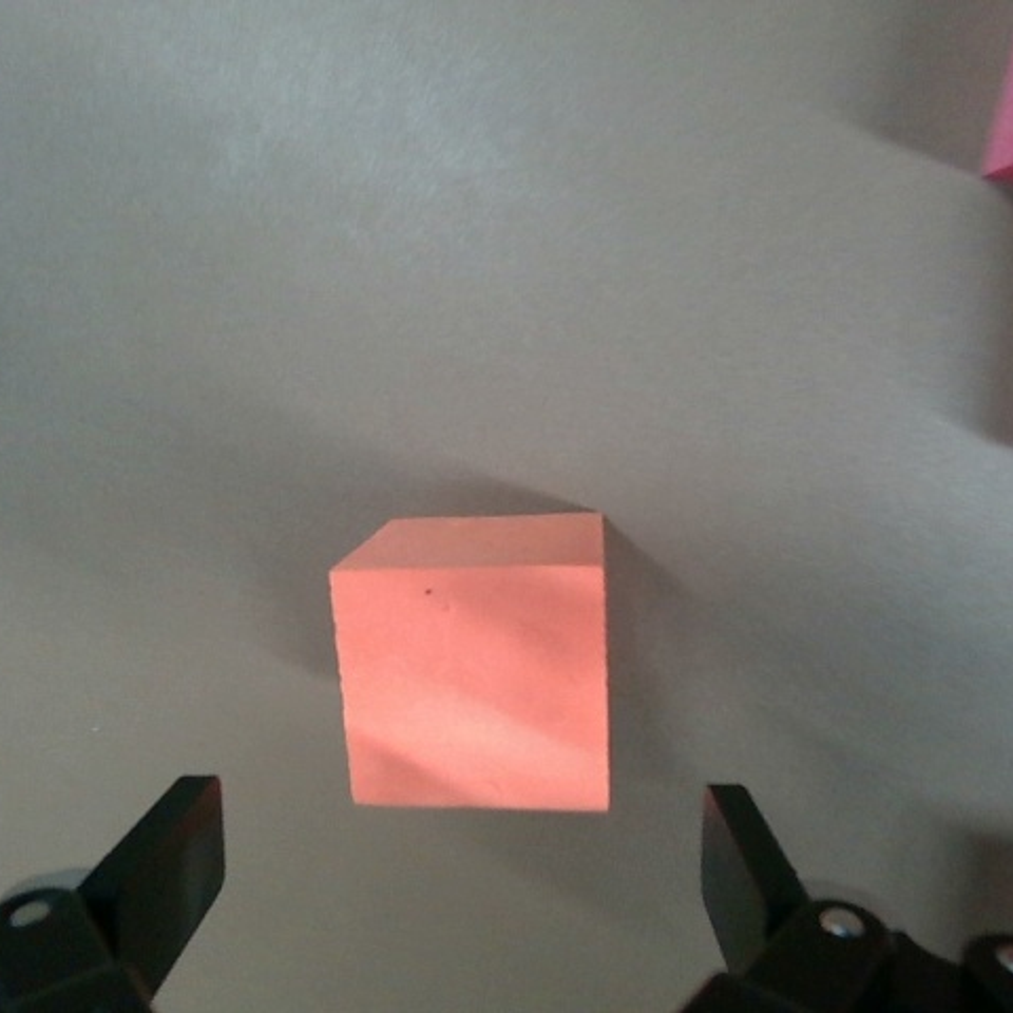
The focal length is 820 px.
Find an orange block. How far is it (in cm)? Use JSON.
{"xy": [471, 684], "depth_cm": 18.6}
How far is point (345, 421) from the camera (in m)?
0.237
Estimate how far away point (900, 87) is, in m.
0.206
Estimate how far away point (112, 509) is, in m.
0.249
